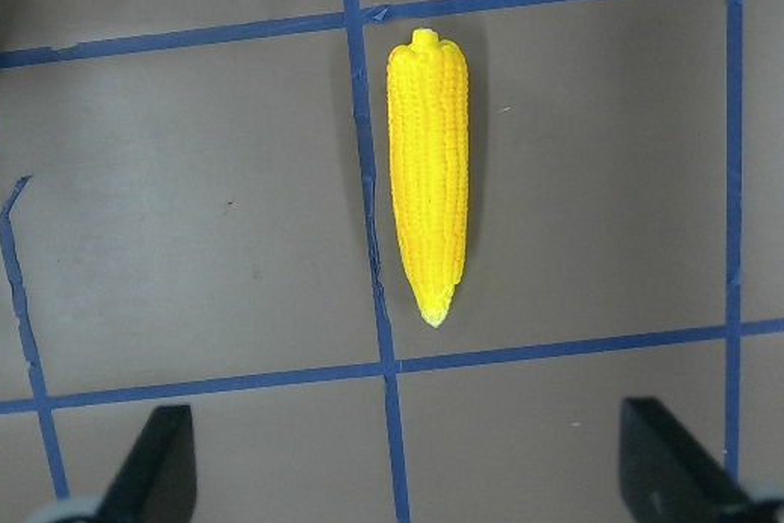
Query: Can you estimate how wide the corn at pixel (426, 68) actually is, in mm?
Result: 45 millimetres
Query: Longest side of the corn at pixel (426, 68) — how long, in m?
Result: 0.184 metres
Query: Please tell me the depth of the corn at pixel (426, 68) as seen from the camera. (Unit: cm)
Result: 39.9 centimetres
